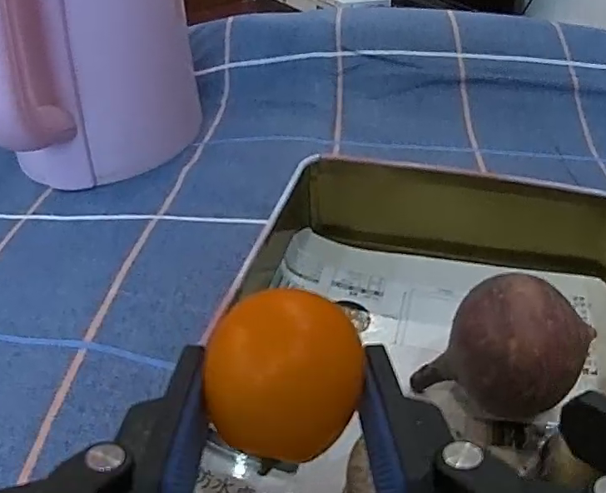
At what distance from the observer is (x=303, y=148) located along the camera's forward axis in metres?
0.32

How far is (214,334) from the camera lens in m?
0.11

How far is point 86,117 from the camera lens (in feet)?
0.89

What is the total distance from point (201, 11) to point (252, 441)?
4390mm

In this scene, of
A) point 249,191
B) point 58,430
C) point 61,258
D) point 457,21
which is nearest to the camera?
point 58,430

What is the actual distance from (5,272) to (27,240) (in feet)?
0.09

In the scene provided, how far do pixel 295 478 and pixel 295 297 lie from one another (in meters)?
0.07

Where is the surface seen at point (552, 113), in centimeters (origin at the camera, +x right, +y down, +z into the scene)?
(18.0, -9.4, 32.7)

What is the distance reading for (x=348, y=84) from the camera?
355 mm

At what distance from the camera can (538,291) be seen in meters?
0.14

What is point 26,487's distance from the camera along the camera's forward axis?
2.80 inches

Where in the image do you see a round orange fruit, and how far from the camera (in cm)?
(285, 385), 9.7 cm

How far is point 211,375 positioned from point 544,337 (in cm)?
9.4

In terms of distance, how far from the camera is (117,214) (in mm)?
269

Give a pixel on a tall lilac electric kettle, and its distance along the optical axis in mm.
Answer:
[71,7], 230 mm

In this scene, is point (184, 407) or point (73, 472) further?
point (184, 407)

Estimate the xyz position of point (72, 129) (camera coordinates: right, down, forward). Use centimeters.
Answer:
(-13.2, -6.7, 26.6)

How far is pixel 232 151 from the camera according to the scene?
32.0 cm
